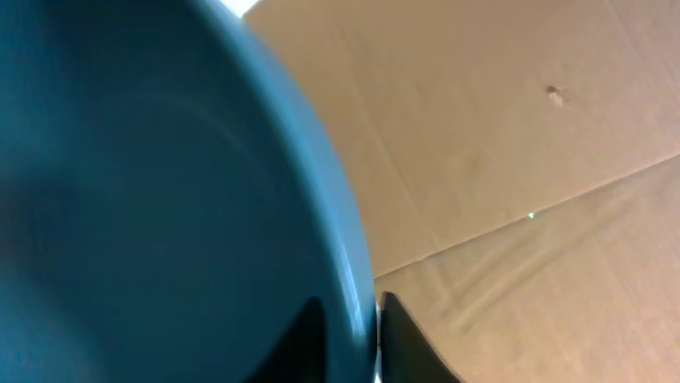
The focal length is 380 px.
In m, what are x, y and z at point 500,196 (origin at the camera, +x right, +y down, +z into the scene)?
(0.187, 0.005, 0.435)

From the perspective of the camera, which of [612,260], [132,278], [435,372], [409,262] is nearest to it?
[435,372]

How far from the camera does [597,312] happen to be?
16.42 inches

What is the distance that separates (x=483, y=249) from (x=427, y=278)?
8.2cm

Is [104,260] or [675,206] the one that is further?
[675,206]

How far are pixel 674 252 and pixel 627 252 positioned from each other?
0.04m

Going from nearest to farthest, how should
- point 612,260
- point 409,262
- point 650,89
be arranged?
1. point 650,89
2. point 612,260
3. point 409,262

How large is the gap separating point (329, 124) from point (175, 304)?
0.38 metres

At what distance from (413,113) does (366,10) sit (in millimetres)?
139

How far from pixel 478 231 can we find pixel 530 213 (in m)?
0.06

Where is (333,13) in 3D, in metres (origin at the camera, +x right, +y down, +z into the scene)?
(-0.008, -0.226, 0.472)

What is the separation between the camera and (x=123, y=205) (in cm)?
15.1

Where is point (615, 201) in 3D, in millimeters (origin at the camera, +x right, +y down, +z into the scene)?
(292, 11, 390)

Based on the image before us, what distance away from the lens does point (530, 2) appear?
38.9 centimetres

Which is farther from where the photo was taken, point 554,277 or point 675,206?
point 554,277

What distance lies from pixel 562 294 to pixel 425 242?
6.55 inches

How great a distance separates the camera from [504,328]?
1.515 feet

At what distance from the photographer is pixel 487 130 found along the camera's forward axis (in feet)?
1.40

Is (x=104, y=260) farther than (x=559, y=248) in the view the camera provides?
No

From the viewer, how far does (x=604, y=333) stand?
41.8 cm

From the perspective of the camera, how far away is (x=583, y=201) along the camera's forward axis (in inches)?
15.82

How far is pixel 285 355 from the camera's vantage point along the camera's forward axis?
0.07 m

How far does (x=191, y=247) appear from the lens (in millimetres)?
144
